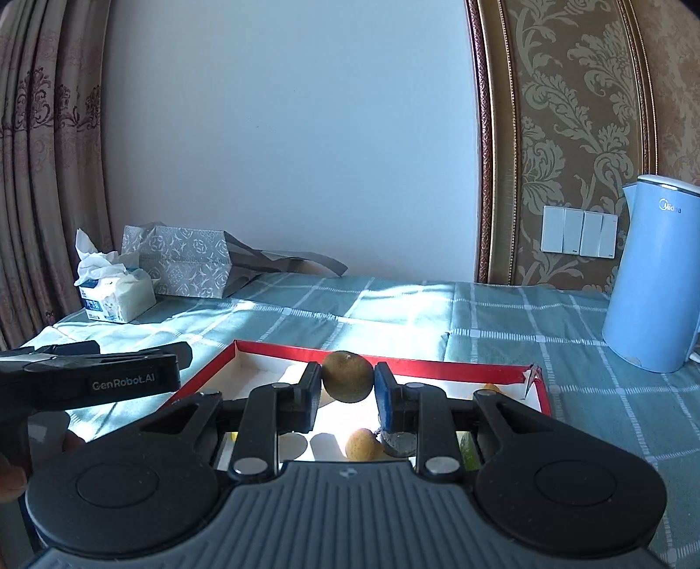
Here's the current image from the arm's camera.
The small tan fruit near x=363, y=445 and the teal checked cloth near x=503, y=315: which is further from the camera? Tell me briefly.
The teal checked cloth.
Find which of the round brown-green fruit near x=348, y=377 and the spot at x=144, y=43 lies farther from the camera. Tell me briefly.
the spot at x=144, y=43
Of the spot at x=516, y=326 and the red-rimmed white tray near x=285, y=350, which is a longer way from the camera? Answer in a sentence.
The farther one is the spot at x=516, y=326.
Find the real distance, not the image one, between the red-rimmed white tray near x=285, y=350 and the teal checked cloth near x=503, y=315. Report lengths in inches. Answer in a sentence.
That's roughly 12.4 inches.
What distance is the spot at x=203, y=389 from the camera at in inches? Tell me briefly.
Close to 11.5 inches.
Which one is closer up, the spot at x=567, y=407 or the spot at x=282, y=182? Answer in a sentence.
The spot at x=567, y=407 is the nearer one.
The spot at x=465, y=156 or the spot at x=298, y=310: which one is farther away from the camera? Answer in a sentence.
The more distant is the spot at x=465, y=156.
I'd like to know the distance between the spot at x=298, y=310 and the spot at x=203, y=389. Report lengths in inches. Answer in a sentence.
That's roughly 8.3 inches.
